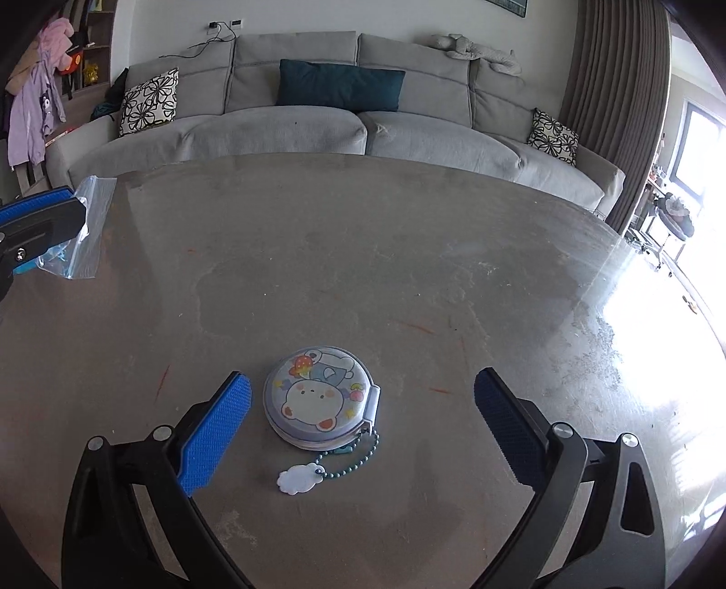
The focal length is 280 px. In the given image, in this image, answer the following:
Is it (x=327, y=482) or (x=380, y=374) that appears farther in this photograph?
(x=380, y=374)

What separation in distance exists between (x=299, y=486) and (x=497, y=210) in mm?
409

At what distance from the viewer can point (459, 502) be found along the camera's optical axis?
10.4 centimetres

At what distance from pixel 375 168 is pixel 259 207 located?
21.7 centimetres

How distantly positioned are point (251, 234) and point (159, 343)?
0.136 metres

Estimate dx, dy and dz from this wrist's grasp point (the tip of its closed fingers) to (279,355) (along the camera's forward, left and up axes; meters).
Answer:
(0.030, 0.050, 0.002)

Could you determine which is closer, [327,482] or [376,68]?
[327,482]

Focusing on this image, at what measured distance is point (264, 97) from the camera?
1.125 meters

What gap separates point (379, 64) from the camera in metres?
1.169

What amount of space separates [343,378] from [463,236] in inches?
8.70

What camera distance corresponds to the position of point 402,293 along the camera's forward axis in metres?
0.209

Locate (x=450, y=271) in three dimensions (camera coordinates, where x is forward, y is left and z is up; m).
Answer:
(0.236, -0.078, 0.024)

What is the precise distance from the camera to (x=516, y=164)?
102.9 cm

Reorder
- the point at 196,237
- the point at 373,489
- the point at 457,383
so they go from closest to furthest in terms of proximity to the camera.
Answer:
1. the point at 373,489
2. the point at 457,383
3. the point at 196,237

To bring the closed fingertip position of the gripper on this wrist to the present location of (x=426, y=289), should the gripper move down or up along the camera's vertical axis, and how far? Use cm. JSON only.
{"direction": "up", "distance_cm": 4.4}

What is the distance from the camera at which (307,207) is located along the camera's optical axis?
29.4 cm

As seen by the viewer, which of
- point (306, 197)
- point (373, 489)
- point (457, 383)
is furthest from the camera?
point (306, 197)

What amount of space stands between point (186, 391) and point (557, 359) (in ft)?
0.846

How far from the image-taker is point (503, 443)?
0.257 ft

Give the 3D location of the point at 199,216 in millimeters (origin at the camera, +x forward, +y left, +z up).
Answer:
(269, 184, 93)

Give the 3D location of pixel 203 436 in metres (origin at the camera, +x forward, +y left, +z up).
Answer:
(0.070, 0.050, -0.044)

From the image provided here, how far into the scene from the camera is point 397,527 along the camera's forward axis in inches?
3.76

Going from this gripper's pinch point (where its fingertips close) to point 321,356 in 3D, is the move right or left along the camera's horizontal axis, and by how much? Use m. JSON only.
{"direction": "left", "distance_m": 0.023}

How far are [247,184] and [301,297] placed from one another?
0.773 feet

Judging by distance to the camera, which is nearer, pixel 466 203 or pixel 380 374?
pixel 380 374

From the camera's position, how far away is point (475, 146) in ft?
3.253

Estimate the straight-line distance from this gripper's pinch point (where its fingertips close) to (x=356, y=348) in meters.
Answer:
0.040
